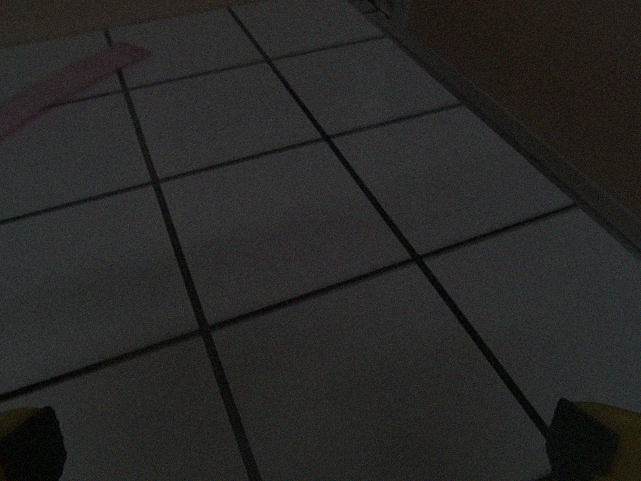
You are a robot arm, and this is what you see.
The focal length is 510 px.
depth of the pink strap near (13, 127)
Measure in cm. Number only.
29.3
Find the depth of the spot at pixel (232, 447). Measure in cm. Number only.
17.3
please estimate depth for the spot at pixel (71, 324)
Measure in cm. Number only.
20.4
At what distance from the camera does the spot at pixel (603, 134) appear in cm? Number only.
31.8
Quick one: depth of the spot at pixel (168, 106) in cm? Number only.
31.5
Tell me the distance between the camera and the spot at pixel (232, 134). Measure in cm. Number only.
29.5
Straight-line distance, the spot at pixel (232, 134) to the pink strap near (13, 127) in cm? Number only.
13.2
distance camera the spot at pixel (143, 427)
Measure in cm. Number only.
17.6
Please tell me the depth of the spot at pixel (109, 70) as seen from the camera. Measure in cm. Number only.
33.8
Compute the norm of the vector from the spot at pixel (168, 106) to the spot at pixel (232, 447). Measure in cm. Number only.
22.1
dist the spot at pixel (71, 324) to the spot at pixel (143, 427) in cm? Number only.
5.9
